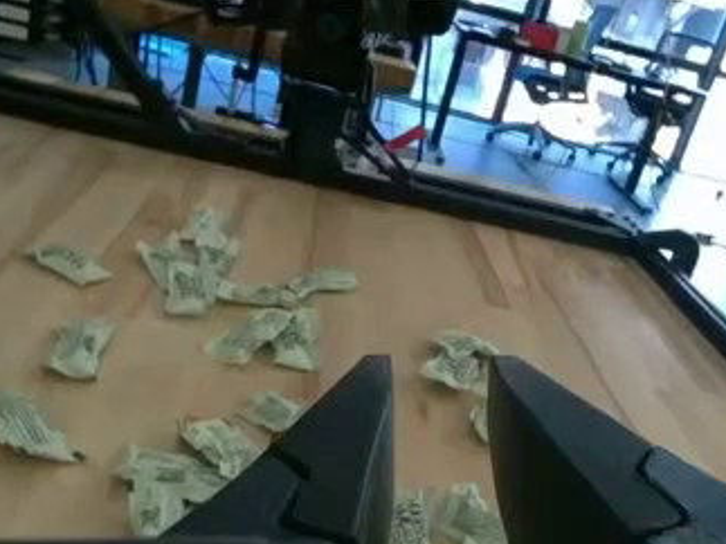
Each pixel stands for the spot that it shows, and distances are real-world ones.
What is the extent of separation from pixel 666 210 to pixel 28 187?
4.184m

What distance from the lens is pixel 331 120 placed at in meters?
0.727

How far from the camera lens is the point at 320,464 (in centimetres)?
7.2

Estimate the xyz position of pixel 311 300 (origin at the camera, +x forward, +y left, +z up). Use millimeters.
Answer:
(512, 36, -19)

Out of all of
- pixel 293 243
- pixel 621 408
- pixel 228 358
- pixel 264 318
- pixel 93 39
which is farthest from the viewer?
pixel 93 39

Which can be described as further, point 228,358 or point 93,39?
point 93,39

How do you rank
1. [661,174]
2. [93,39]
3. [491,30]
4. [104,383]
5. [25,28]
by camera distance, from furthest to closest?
[661,174] > [491,30] > [25,28] > [93,39] > [104,383]

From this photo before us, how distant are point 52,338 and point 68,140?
35.3cm

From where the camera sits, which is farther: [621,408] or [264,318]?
[621,408]

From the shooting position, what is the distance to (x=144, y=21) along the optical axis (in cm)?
162.3

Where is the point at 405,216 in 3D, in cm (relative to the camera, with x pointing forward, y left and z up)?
(72.8, -4.3, 5.5)

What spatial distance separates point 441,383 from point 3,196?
34.8cm

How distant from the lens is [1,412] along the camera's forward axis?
32.4 centimetres

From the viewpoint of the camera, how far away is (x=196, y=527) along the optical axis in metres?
0.061

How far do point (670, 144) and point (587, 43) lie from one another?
867 mm

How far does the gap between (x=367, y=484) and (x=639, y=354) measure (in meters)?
0.541

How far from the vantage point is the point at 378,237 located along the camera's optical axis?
654 millimetres

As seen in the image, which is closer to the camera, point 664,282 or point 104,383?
point 104,383

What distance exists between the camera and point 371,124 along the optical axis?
753mm

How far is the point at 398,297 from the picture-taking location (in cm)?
54.9

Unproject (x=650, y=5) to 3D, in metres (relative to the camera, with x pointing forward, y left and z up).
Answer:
(4.364, -1.742, 1.612)

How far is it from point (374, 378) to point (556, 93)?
4545 millimetres

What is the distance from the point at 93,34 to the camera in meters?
0.685
